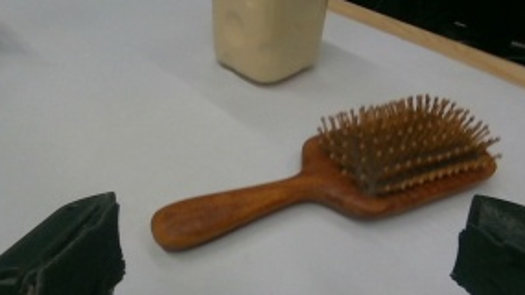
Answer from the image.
Query: Let's figure out how wide the brush handle @ column 198, row 218 is.
Result: 2.2 cm
Query: Let me know the length of the brush handle @ column 198, row 218.
Result: 10.5 cm
